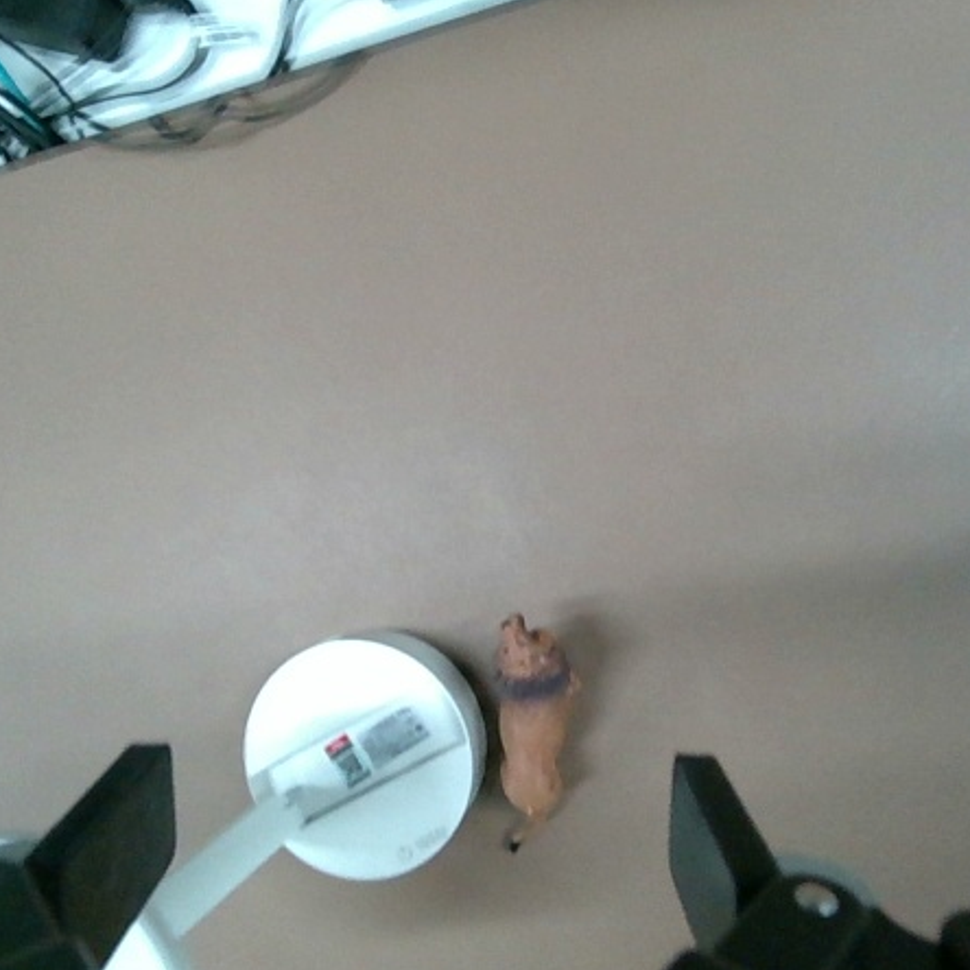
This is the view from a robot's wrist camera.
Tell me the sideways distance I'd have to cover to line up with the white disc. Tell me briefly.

Best guess: 46 millimetres left.

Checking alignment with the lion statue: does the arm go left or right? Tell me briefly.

My answer: right.

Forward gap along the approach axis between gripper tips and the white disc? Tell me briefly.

Roughly 252 millimetres ahead of the tips.

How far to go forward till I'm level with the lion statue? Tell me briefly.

About 209 millimetres.

